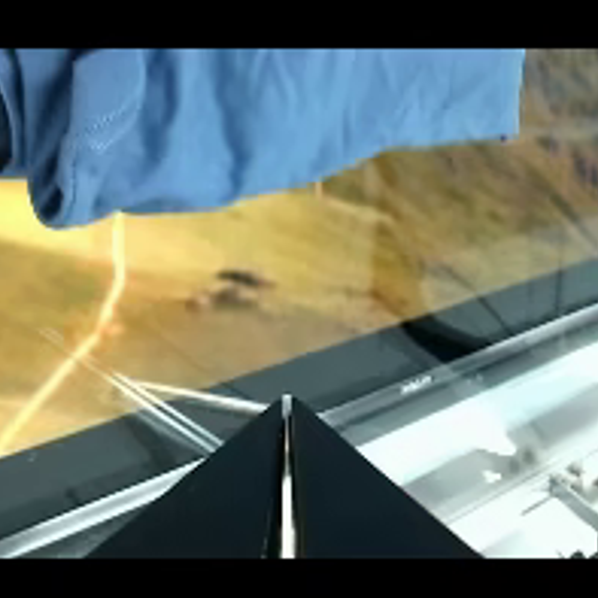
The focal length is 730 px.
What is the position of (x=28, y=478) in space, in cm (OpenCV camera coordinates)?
(-13.9, 9.2, 37.0)

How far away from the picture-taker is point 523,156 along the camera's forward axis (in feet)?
1.77

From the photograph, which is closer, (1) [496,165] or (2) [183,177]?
(2) [183,177]

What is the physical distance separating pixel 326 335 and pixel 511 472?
212mm

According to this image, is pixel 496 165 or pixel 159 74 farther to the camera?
pixel 496 165

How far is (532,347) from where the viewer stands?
0.58 m

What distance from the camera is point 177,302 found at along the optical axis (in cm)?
40.1

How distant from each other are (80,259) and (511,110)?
1.008 ft

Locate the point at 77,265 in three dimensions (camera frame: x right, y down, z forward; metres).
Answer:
(-0.111, -0.017, 0.365)

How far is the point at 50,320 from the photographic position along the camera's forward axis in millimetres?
362

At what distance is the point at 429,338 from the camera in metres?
0.52

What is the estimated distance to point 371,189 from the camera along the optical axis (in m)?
0.47

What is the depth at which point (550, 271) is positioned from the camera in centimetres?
58.8

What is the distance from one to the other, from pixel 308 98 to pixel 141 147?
0.10 meters

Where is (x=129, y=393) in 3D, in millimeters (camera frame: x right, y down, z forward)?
(-92, 51, 394)

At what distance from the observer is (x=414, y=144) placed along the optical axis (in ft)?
1.53

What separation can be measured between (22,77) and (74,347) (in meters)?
0.13

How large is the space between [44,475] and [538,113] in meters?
0.42

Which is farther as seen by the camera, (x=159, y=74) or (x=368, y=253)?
(x=368, y=253)

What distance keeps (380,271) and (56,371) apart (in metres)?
0.22

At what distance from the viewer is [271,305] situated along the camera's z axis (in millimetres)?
437
